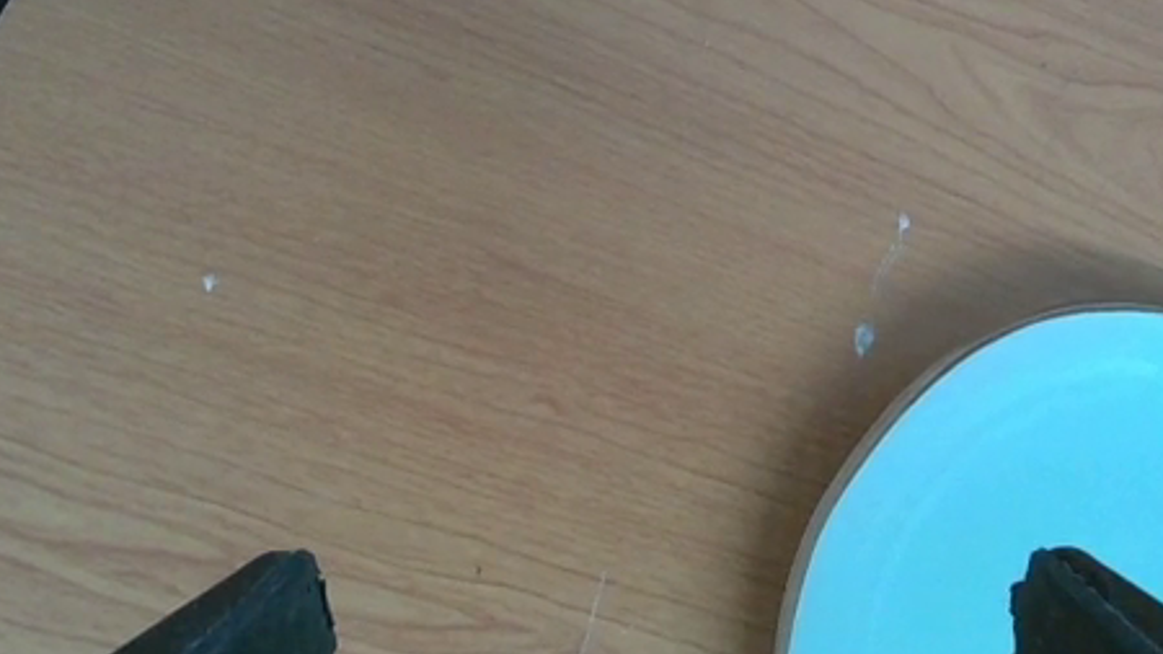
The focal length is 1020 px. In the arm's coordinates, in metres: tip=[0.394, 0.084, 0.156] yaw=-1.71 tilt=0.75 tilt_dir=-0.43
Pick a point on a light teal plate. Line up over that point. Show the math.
Light teal plate: pixel (1146, 440)
Spot straight below the gripper: (506, 563)
Error right in the picture ≈ 0.164 m
Error up in the picture ≈ 0.030 m
Picture right, in the arm's axes = (cos(yaw), sin(yaw)) = (cos(-1.71), sin(-1.71)) = (-0.139, -0.990)
Picture up, in the arm's axes = (-sin(yaw), cos(yaw)) = (0.990, -0.139)
Move = error right × picture right + error up × picture up = 0.164 × (-0.139, -0.990) + 0.030 × (0.990, -0.139) = (0.007, -0.167) m
Target = tip + move = (0.394, 0.084) + (0.007, -0.167) = (0.401, -0.083) m
Distance to move = √(0.007² + (-0.167)²) = 0.167 m
Lined up already (within 0.02 m)? 0.167 ≥ 0.02, so no
